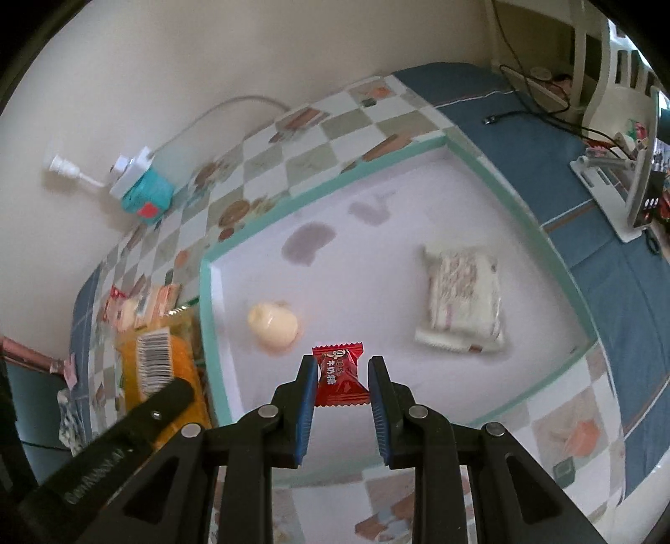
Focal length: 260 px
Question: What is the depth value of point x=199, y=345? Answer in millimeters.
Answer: 239 mm.

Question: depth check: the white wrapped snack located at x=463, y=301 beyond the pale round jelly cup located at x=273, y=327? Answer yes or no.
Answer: No.

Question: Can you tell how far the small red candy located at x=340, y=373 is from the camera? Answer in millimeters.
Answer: 129 mm.

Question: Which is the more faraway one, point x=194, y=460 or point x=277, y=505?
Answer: Point x=277, y=505.

